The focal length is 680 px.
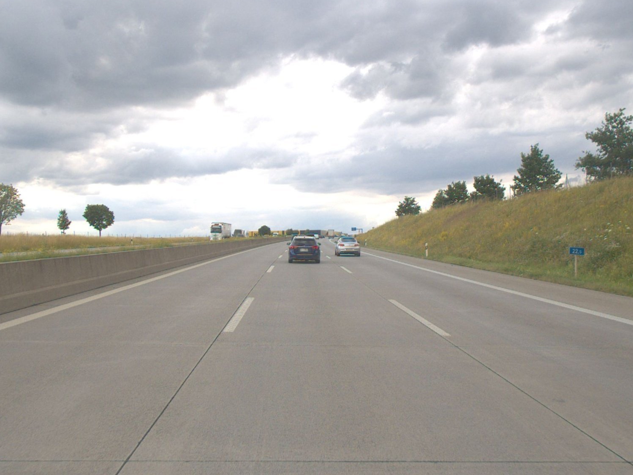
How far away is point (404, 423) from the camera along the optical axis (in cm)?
558

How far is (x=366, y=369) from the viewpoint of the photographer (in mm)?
7825

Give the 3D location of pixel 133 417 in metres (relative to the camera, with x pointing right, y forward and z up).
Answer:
(-1.53, 5.70, -1.43)

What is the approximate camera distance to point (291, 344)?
9475mm

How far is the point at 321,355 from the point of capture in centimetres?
878

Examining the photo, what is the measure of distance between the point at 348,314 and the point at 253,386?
6548 millimetres

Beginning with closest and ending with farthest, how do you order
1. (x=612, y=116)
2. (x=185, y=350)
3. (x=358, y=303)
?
(x=185, y=350) → (x=358, y=303) → (x=612, y=116)

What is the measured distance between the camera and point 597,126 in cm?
5539

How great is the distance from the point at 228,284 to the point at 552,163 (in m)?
65.7

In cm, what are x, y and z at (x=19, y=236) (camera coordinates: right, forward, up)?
(-3177, 7261, 6)

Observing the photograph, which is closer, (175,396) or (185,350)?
(175,396)

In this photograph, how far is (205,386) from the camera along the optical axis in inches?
273

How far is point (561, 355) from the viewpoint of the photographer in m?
8.91

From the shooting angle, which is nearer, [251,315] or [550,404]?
[550,404]

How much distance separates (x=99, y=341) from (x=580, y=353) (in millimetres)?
6591

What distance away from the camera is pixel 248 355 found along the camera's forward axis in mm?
8616

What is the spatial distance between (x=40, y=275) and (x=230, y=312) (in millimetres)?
4722

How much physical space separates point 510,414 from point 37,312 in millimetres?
9856

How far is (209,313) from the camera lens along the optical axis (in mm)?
13191

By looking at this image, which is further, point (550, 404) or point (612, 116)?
point (612, 116)

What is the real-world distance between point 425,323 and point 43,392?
7179mm

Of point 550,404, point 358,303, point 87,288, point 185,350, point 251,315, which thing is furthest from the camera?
point 87,288

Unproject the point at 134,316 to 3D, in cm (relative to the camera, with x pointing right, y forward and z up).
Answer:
(-337, 1262, -139)
